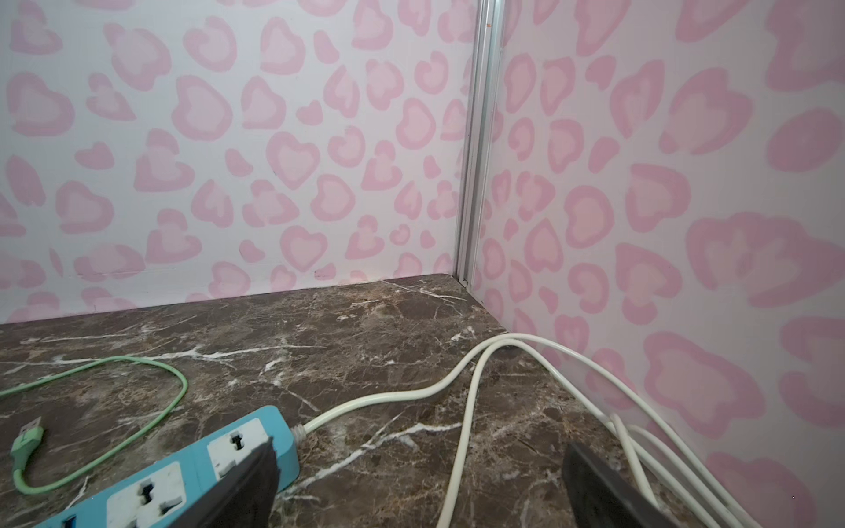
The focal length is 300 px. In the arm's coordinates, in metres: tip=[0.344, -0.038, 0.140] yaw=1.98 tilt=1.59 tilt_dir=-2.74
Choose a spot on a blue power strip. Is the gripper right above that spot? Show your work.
Blue power strip: at (183, 480)
Spot straight below the gripper: below the picture
Offset right in the picture ≈ -0.146 m
Offset up in the picture ≈ 0.049 m
Picture right, in the arm's axes = (cos(yaw), sin(yaw)) = (cos(1.98), sin(1.98)) = (-0.398, 0.917)
Picture up, in the arm's axes = (-sin(yaw), cos(yaw)) = (-0.917, -0.398)
Move = offset right * picture right + offset up * picture up = -0.146 * (-0.398, 0.917) + 0.049 * (-0.917, -0.398) = (0.013, -0.153) m
New position = tip + move = (0.344, -0.038) + (0.013, -0.153) = (0.357, -0.191) m
Distance to move = sqrt(0.013^2 + (-0.153)^2) = 0.154 m
Lined up (within 0.02 m)? 0.154 >= 0.02, so no
